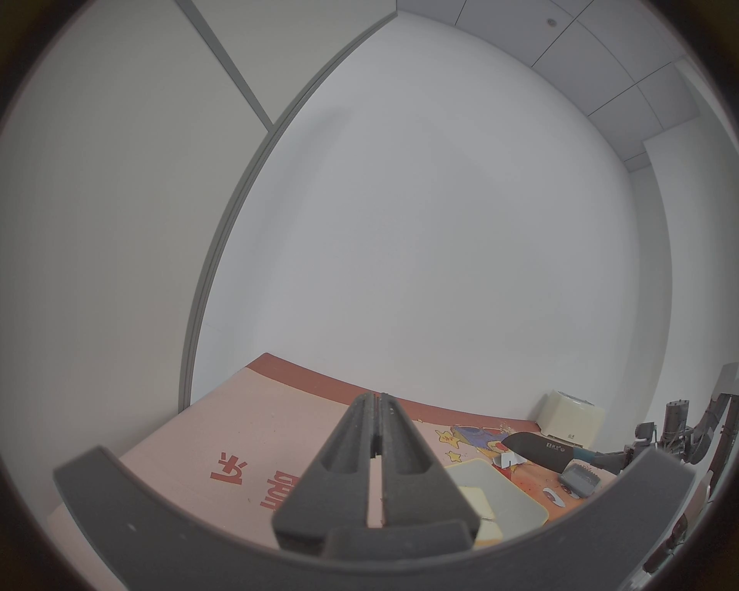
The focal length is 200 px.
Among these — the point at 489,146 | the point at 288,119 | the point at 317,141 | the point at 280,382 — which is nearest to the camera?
the point at 288,119

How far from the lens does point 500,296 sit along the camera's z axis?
1.926 feet

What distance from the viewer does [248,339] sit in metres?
0.515

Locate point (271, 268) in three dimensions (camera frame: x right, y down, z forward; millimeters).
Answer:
(-273, -71, 525)

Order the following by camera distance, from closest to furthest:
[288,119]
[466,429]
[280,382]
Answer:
[288,119] < [280,382] < [466,429]

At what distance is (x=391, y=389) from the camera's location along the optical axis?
1.804ft

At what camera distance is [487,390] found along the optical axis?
580 millimetres

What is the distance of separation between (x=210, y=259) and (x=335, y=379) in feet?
1.466

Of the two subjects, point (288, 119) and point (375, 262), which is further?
point (375, 262)

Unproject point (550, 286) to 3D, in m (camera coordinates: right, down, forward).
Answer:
(0.692, -0.027, 0.610)

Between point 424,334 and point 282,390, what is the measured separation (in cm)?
39.5

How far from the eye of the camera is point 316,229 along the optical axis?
1.762 ft

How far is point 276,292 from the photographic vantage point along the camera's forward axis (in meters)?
0.526

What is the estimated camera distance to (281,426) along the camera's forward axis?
280 millimetres

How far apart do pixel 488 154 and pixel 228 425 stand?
1.035 m

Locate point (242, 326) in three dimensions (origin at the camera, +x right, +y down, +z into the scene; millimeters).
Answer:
(-365, 92, 514)

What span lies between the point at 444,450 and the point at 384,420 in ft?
1.405

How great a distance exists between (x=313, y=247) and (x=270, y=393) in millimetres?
378

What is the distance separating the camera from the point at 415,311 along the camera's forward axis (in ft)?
1.835

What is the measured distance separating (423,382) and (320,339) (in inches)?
12.89

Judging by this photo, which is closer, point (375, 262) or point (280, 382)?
point (280, 382)

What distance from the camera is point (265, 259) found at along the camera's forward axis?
20.59 inches

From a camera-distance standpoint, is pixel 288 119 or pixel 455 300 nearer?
pixel 288 119
